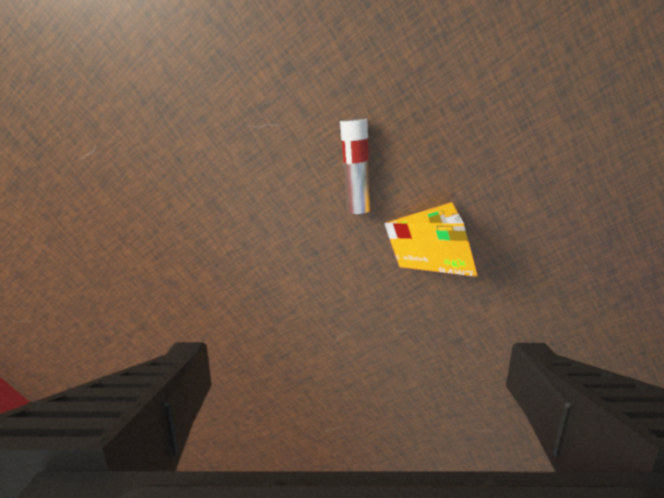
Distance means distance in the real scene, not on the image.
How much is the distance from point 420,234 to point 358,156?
7.2 centimeters
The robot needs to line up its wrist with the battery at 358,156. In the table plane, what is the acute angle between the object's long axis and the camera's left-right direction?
85°
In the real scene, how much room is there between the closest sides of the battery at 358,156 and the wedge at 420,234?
1.9 centimeters
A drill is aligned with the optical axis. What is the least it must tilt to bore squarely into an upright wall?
64°
